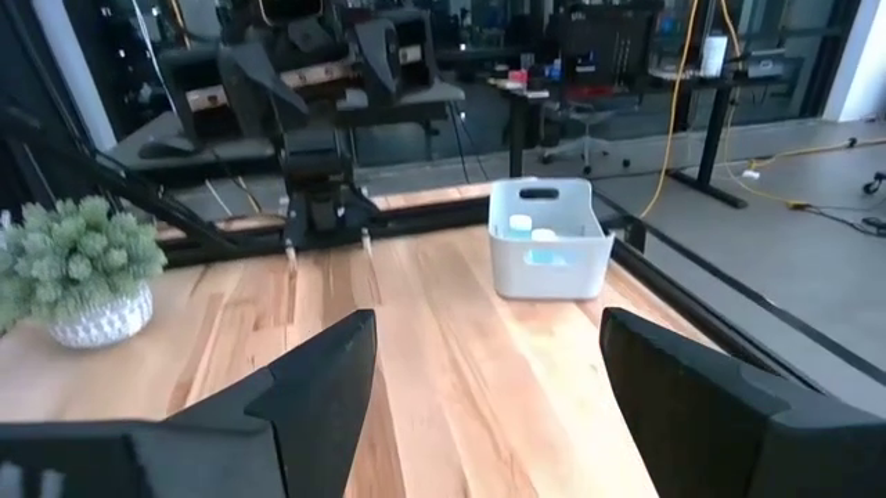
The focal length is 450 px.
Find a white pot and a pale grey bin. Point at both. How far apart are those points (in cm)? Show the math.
White pot: at (97, 316), depth ≈ 44.0 cm
Pale grey bin: at (550, 242), depth ≈ 48.1 cm
Offset across the image ≈ 46.2 cm
Depth offset = 48.1 - 44.0 = 4.1 cm
Distance = √(offset across the image² + depth offset²) = √(46.2² + 4.1²) = 46.4 cm
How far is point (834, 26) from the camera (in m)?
3.802
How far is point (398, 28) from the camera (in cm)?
32.6
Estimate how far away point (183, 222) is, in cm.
60.1
